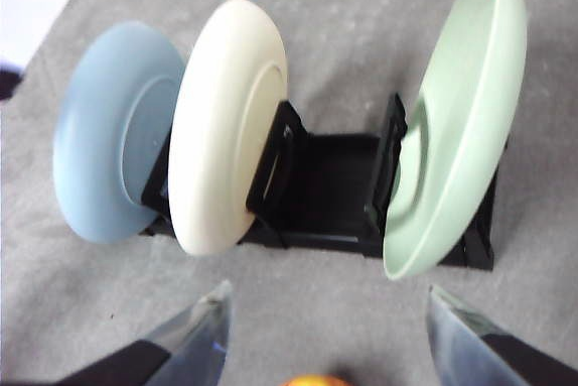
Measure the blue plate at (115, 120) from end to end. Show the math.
True size ≈ 18.5 cm
Opposite edges: (93, 241), (134, 22)
Size in the image = √((134 − 93)² + (241 − 22)²) = 223 px
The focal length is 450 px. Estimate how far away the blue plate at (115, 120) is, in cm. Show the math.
Depth = focal length × true size / size in the image = 450 × 18.5 / 223 = 37.3 cm
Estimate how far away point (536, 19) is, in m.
0.414
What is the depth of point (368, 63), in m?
0.478
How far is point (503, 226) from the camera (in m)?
0.342
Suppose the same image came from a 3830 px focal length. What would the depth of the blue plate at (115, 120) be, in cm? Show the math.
Depth = focal length × true size / size in the image = 3830 × 18.5 / 223 = 317.7 cm
